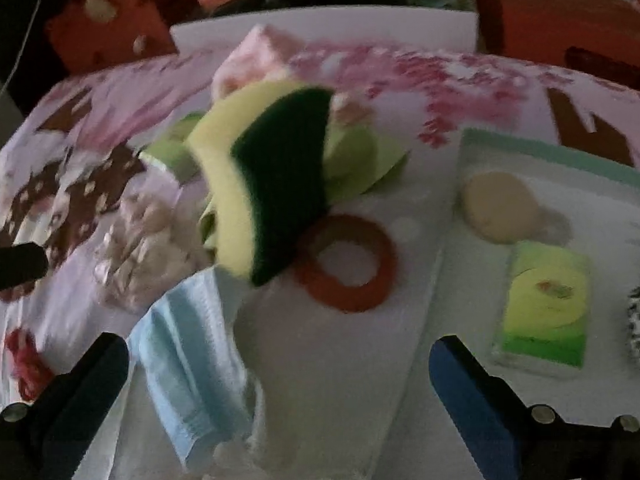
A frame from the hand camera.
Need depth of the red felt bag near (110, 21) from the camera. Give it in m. 0.484 meters
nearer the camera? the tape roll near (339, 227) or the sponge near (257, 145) the sponge
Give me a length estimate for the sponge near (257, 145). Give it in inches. 3.9 inches
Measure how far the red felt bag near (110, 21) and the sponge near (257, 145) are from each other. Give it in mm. 536 millimeters
